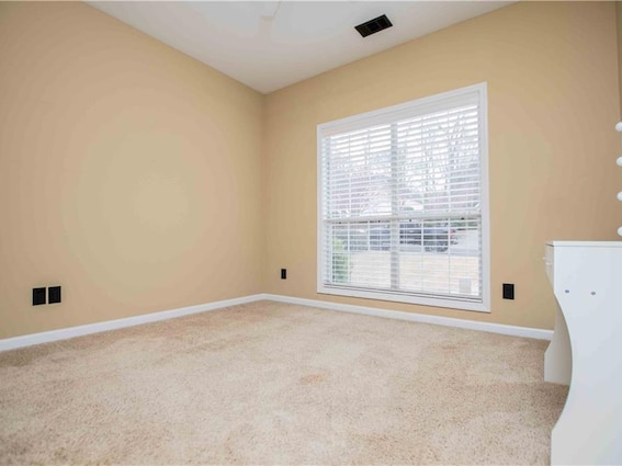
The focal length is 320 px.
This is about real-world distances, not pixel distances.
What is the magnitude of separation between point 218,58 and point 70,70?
1.26 meters

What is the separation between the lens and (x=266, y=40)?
275 cm

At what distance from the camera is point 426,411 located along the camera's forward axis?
126 centimetres

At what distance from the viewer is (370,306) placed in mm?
2981

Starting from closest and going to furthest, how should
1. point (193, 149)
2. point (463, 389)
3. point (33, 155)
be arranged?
point (463, 389), point (33, 155), point (193, 149)

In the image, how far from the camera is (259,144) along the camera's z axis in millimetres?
3742

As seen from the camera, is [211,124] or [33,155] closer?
[33,155]

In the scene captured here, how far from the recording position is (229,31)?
2.62 metres

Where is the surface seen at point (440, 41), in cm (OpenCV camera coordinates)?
(105, -156, 269)

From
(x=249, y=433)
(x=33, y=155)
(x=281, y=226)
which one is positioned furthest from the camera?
(x=281, y=226)

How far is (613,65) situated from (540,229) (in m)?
1.09

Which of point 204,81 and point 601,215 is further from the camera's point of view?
point 204,81

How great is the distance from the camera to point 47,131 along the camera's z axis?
81.9 inches

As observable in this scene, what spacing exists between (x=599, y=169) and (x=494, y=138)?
65cm

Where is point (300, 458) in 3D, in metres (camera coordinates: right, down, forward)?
(-0.03, 0.68, 0.97)

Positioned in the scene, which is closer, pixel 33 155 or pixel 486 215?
pixel 33 155

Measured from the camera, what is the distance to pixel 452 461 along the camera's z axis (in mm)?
983

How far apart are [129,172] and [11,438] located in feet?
6.34

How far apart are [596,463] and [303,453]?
831 millimetres

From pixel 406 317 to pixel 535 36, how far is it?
2265mm

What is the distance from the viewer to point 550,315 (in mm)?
2244

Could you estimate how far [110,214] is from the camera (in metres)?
2.40

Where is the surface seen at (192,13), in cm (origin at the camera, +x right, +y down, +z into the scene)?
(-89, -165, 240)
